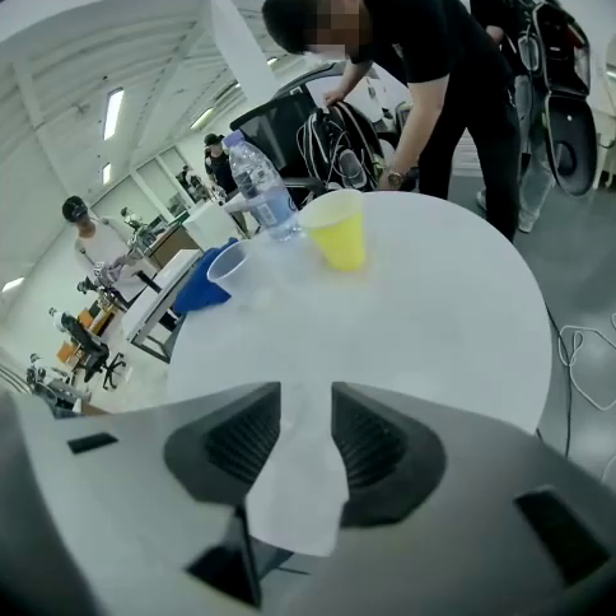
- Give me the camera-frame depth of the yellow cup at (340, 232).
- Approximately 18.3 cm.
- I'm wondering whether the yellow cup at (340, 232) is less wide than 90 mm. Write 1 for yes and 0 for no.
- 1
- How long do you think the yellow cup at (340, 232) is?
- around 8.9 cm
